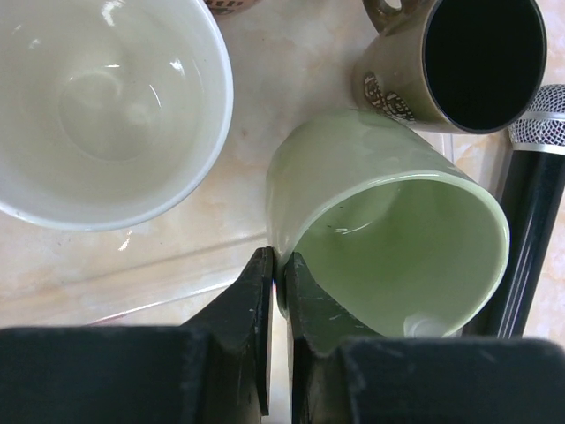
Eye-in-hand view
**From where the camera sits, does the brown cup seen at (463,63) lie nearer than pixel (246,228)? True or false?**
True.

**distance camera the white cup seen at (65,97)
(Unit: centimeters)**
18.8

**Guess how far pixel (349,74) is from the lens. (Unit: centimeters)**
23.8

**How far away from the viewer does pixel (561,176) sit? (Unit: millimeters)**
257

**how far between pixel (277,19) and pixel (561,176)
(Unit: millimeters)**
214

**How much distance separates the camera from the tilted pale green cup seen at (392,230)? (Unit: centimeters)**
20.3

